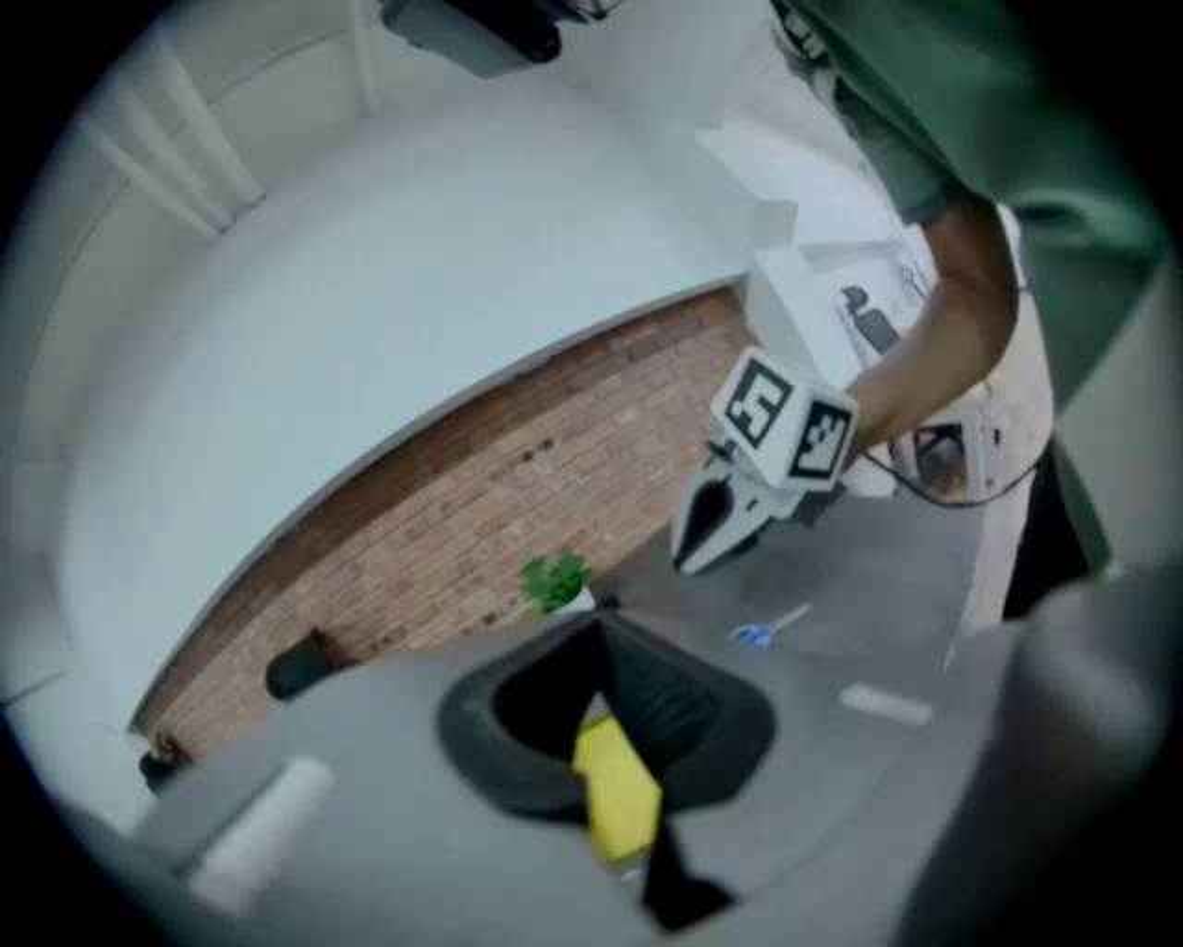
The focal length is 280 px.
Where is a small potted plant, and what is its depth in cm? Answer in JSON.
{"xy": [557, 587], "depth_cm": 61.2}
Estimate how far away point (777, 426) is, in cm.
15.3
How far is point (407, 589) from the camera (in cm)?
72.1
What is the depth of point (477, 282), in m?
0.638
